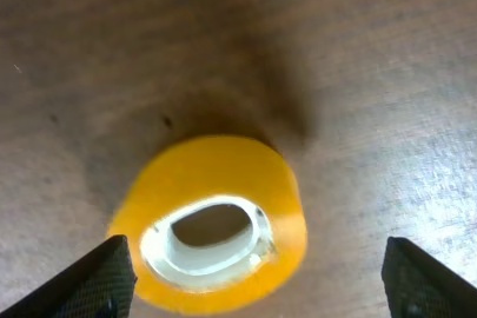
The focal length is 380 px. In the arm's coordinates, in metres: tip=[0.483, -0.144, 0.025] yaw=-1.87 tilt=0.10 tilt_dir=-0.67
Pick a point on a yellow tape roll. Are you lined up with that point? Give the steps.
Yellow tape roll: pixel (214, 170)
Going straight down, the gripper lands at: (258, 224)
Error right in the image ≈ -0.011 m
Error up in the image ≈ 0.015 m
Image right, in the arm's axes = (cos(yaw), sin(yaw)) = (cos(-1.87), sin(-1.87)) = (-0.295, -0.956)
Image up, in the arm's axes = (-sin(yaw), cos(yaw)) = (0.956, -0.295)
Move = error right · image right + error up · image up = -0.011 · (-0.295, -0.956) + 0.015 · (0.956, -0.295) = (0.018, 0.006) m
Target = tip + move = (0.483, -0.144) + (0.018, 0.006) = (0.501, -0.138) m
Distance to move = √(0.018² + 0.006²) = 0.019 m
Lined up (within 0.02 m)? 0.019 < 0.02, so yes
